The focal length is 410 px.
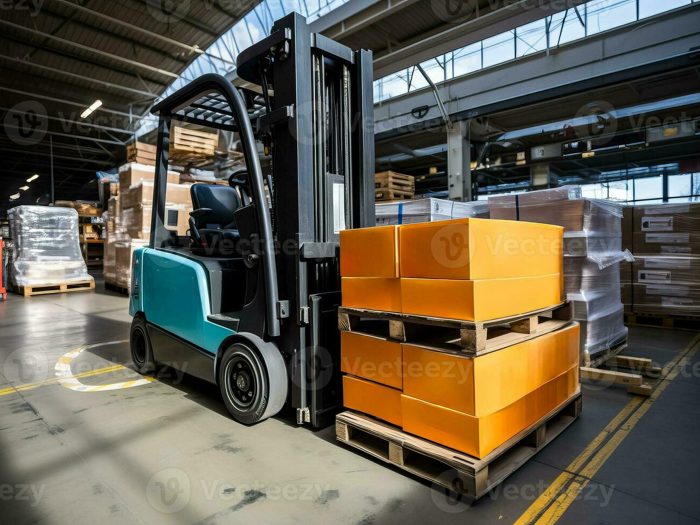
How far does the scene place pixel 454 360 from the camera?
6.47 ft

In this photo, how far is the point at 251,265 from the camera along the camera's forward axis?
2812 mm

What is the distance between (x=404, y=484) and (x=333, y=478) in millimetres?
366

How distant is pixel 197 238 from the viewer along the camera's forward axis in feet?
12.0

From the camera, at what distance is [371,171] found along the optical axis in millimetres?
3153

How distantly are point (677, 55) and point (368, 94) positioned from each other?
23.5ft

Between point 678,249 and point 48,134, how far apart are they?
22187mm

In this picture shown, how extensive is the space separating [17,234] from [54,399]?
9400 mm

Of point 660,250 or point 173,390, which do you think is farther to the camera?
point 660,250

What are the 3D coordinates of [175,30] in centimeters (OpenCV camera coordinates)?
(-475, -634, 1115)

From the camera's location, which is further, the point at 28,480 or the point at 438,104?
the point at 438,104

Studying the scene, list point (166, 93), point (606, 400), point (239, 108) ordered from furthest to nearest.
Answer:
point (166, 93) > point (606, 400) > point (239, 108)

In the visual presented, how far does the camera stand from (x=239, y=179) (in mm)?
3512

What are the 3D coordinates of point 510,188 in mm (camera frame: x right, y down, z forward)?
(8065, -3737, 20674)

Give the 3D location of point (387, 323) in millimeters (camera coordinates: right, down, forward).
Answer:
(273, 444, 2992)

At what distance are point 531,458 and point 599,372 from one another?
168cm

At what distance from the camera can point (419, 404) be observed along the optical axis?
7.06 ft

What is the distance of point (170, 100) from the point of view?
3.46m

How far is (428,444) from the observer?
6.90 ft

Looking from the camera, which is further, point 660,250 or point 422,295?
point 660,250

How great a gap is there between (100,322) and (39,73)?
36.8 ft

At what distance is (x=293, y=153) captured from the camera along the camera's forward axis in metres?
2.66

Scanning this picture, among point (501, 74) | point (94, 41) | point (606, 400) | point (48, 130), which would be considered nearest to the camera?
point (606, 400)
